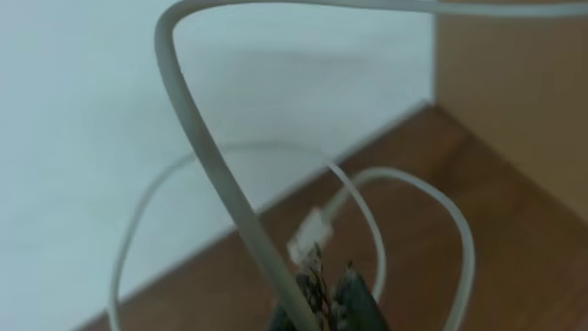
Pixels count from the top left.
**Question:** What's the camera's distance to the point at (x=181, y=271)? [m] Digits only.
**Answer:** 0.466

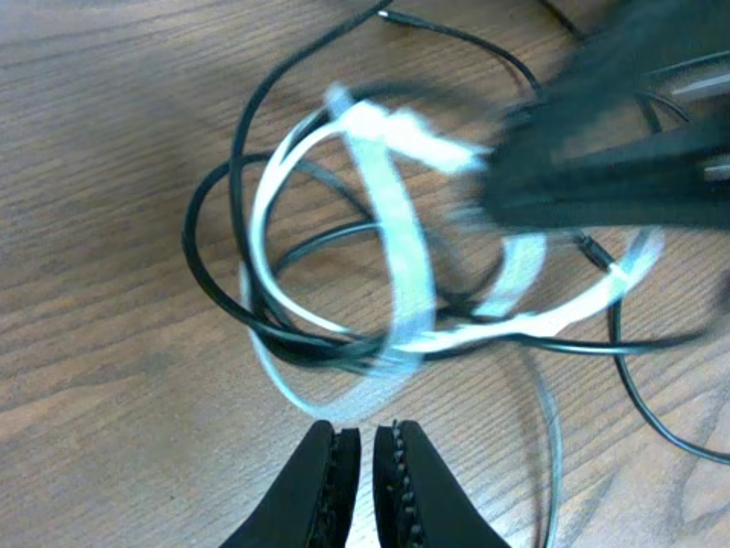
**Question:** What's the camera's distance to the point at (x=283, y=192)? [m] Digits only.
**Answer:** 0.297

